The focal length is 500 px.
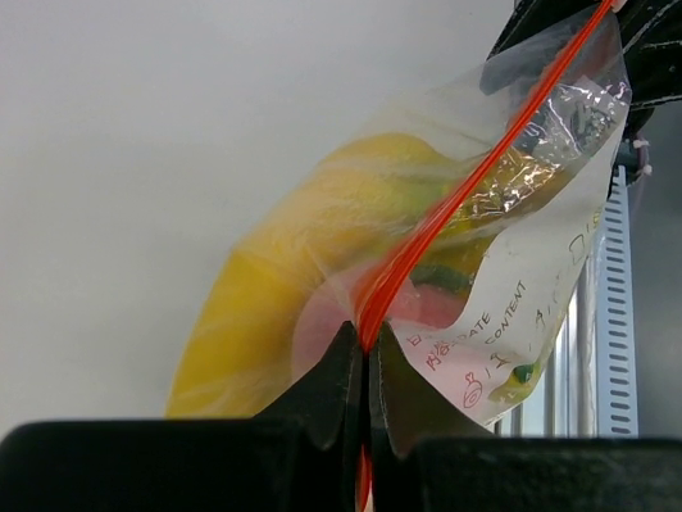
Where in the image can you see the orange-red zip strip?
(462, 190)

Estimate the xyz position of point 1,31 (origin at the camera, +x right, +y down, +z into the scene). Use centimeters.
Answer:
(-32.8, -21.7, 50.2)

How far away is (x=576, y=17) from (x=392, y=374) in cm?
15.0

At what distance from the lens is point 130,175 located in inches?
18.27

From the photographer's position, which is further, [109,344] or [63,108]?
[63,108]

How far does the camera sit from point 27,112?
1.558 feet

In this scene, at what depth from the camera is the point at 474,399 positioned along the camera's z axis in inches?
6.66

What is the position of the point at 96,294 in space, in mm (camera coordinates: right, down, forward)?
(-204, 32, 424)

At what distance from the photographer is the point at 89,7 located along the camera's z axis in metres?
0.522

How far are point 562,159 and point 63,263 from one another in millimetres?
410

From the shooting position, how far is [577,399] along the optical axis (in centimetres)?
43.6

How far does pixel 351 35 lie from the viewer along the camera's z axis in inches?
21.55

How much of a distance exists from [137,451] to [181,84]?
523mm

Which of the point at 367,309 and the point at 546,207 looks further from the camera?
the point at 546,207

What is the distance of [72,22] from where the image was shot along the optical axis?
0.514 m

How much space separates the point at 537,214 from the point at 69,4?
551 mm

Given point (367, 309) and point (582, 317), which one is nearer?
point (367, 309)

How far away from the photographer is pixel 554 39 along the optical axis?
0.567 feet
